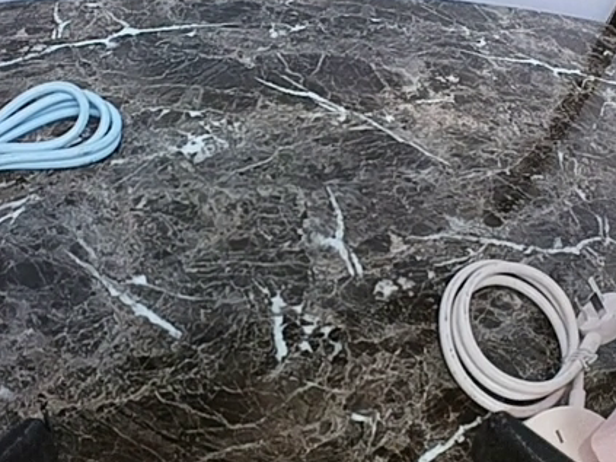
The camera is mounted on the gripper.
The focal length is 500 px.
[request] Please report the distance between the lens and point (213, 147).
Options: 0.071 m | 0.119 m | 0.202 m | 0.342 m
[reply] 0.342 m
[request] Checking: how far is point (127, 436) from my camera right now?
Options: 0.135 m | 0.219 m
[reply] 0.219 m
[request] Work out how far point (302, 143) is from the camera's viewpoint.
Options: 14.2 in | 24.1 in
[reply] 14.2 in
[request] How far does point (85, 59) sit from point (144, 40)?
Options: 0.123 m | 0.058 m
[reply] 0.058 m
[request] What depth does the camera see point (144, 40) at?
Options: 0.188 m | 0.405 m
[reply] 0.405 m
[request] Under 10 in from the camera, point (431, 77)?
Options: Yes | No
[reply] No
